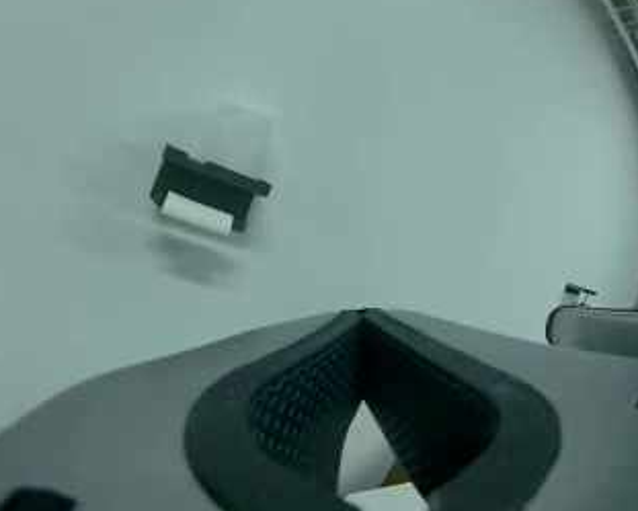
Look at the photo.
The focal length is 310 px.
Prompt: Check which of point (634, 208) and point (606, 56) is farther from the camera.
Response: point (634, 208)

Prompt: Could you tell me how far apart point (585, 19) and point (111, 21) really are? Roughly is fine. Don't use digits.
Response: seventy-four inches

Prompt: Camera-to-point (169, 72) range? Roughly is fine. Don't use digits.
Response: seventeen inches

